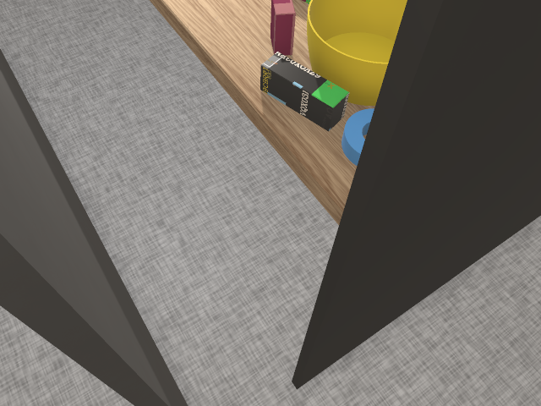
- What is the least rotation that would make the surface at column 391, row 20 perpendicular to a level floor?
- 12°
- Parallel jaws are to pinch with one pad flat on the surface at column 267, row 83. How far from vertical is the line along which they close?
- 90°
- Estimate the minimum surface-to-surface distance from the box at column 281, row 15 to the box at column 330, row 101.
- 34 mm
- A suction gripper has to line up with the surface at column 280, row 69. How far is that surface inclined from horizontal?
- 1°
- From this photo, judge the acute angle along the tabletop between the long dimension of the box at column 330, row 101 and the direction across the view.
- 40°
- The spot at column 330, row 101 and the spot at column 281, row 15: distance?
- 118 mm
